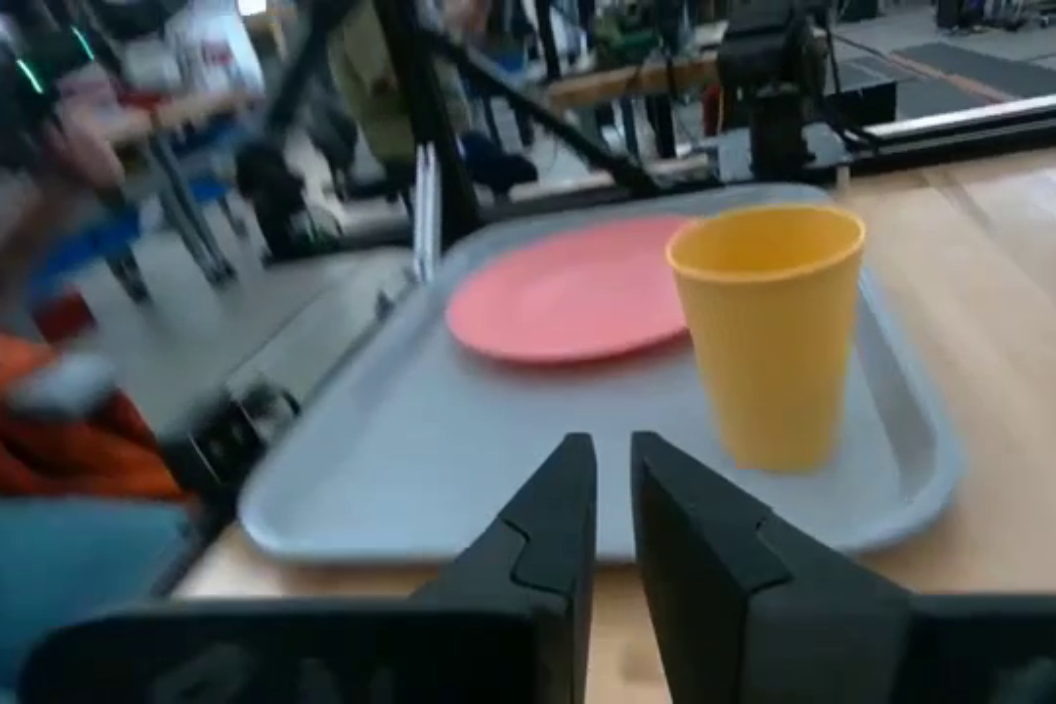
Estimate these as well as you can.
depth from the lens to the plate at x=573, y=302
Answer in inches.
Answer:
20.2 inches
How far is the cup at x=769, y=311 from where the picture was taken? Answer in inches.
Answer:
9.7 inches
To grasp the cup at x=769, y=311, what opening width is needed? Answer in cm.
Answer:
6.4 centimeters
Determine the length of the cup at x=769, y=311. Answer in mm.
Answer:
123 millimeters
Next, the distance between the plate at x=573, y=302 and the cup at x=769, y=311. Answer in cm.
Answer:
27.5 centimeters
